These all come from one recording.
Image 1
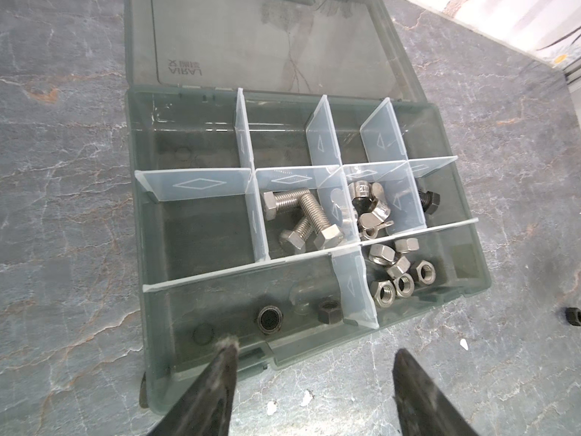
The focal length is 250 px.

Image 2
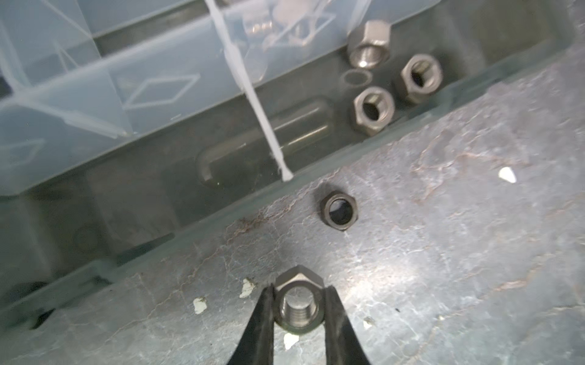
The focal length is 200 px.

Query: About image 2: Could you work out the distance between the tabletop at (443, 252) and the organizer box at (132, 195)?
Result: Just about 201 millimeters.
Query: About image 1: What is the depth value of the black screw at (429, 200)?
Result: Depth: 270 millimeters.
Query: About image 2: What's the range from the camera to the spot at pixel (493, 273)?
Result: The camera is 138 millimeters from the spot at pixel (493, 273).
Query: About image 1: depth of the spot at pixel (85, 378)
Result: 181 millimeters.
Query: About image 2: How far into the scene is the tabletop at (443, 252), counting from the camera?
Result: Approximately 137 millimeters.
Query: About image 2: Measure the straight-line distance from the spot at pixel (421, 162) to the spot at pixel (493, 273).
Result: Best guess: 86 millimeters.
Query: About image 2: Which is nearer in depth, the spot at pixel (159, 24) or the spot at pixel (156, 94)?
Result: The spot at pixel (156, 94) is nearer.
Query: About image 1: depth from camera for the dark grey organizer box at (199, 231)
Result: Depth: 218 millimeters.
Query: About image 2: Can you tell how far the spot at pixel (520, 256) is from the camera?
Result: Somewhere near 140 millimeters.
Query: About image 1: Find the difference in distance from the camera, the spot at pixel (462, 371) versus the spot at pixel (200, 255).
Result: 42 millimeters farther.
